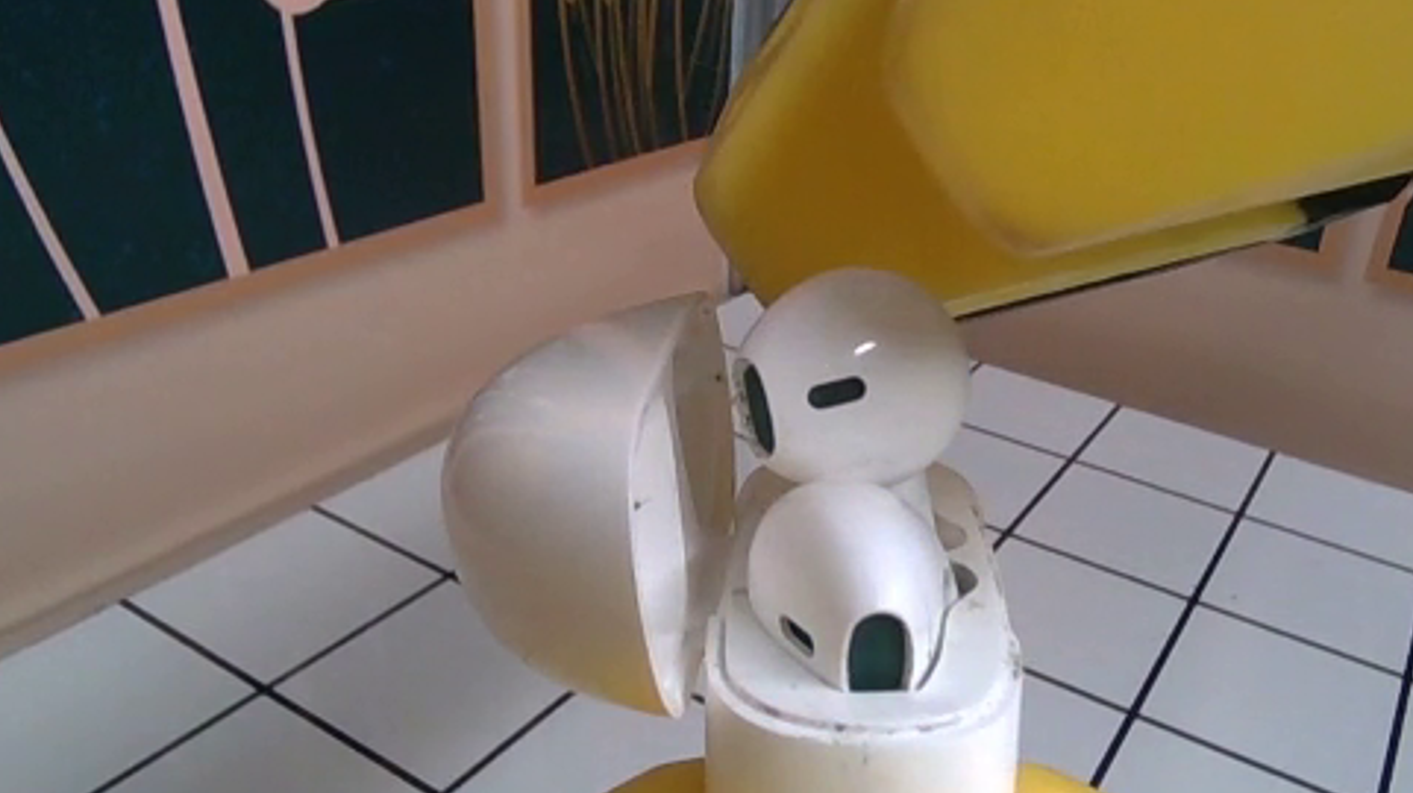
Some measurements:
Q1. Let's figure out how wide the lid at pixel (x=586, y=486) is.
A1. 1.9 cm

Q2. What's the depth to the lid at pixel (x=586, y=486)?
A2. 6.7 cm

